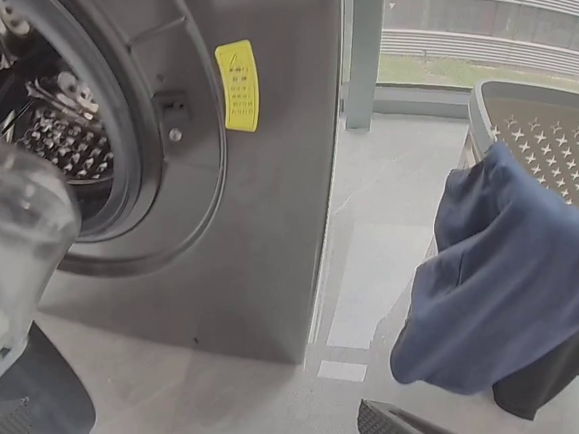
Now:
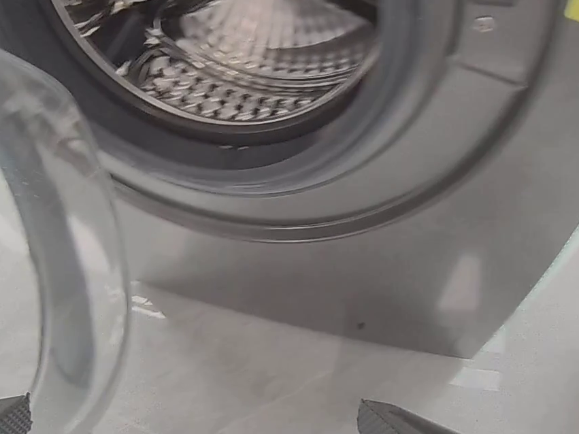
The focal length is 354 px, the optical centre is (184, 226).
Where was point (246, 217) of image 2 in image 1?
[80, 257]
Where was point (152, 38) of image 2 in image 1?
[31, 93]
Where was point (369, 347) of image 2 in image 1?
[215, 358]
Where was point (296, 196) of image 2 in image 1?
[104, 243]
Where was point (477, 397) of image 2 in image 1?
[309, 399]
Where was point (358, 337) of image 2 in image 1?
[202, 349]
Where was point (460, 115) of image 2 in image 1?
[185, 193]
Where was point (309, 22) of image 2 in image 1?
hidden
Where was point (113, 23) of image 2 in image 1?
out of view
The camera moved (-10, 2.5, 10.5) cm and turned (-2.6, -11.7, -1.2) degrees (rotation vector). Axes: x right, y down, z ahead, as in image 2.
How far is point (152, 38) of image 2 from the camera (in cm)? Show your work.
Match in image 1: (31, 93)
Lens distortion: too large to triangulate
Estimated depth ~ 53.5 cm
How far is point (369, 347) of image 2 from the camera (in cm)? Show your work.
Match in image 1: (215, 358)
Lens distortion: too large to triangulate
Estimated depth ~ 45.6 cm
